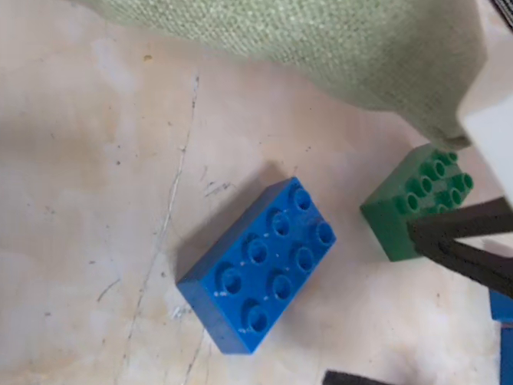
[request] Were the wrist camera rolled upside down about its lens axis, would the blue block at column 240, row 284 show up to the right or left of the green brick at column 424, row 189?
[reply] Right
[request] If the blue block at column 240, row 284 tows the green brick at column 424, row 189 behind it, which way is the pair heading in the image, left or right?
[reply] Left
